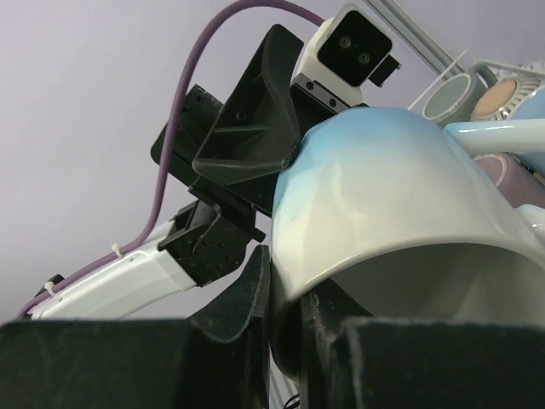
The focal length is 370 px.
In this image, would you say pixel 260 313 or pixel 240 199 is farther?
pixel 240 199

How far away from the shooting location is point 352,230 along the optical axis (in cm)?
9.9

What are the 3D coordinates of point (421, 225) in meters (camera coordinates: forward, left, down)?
(0.093, -0.039, 0.005)

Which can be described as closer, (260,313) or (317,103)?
(260,313)

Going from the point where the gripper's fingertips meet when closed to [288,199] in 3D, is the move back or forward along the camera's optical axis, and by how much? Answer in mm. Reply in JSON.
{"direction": "back", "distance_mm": 19}

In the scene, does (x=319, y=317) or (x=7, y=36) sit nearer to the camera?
(x=319, y=317)

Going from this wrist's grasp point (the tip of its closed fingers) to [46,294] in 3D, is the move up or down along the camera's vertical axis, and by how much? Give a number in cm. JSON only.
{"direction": "down", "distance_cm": 7.9}

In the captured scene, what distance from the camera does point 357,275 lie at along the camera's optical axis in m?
0.155

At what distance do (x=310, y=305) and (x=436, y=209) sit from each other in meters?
0.043

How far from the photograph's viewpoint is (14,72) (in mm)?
653

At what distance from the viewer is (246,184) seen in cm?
21.6

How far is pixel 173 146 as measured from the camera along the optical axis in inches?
11.46

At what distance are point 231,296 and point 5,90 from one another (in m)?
0.755

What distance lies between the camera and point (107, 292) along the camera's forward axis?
0.369m

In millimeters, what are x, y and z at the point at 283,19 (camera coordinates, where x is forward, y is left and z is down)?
(719, -21, -361)

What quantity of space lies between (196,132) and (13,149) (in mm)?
564

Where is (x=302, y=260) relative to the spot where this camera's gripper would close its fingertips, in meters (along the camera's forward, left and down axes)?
(-0.047, -0.003, -0.005)

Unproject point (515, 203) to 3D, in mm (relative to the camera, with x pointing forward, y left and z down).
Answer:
(384, -263, -1)

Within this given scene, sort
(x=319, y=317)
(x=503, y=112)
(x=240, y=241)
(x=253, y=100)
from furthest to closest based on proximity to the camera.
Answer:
(x=503, y=112), (x=240, y=241), (x=253, y=100), (x=319, y=317)

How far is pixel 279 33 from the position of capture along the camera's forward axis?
22.2 cm

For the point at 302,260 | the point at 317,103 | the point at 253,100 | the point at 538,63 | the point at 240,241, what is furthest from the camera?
the point at 538,63

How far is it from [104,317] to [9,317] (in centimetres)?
49.7

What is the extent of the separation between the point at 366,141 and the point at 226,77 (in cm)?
64.3

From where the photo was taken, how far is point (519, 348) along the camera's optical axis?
0.103 ft

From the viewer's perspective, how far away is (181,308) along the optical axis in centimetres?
78.8

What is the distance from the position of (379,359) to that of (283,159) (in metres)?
0.116

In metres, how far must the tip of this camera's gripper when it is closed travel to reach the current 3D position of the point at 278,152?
0.041
